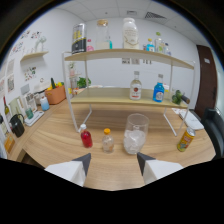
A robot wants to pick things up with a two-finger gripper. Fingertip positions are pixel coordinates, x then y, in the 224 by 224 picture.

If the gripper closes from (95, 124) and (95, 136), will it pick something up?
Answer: No

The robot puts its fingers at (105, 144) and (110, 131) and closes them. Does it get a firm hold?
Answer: Yes

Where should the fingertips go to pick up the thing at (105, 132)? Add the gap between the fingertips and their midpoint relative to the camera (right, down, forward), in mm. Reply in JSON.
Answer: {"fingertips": [[101, 137], [113, 138]], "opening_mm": 37, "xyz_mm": [-14, 80, 268]}

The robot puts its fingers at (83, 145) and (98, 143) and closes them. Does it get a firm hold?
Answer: No

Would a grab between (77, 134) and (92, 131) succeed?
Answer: Yes

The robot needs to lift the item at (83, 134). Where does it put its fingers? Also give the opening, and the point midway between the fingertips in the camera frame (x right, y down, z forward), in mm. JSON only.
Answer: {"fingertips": [[75, 135], [94, 131]], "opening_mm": 70, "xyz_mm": [-93, 72, 284]}

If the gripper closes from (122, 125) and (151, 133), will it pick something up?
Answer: Yes

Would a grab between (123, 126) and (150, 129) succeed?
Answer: Yes

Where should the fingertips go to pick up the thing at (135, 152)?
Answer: [[123, 125], [151, 130]]

